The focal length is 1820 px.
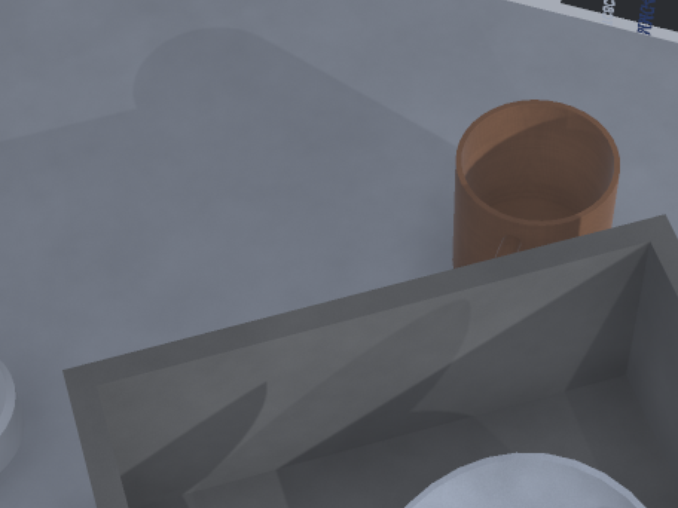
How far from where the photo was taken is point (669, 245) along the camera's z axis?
2.875ft

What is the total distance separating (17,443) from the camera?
0.950 meters

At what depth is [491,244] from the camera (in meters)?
0.956

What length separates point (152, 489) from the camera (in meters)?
0.922

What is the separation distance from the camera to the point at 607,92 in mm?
1097

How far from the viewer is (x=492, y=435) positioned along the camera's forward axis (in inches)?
37.44

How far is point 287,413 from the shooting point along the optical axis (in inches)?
35.58

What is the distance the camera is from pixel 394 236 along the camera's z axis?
1.036 m
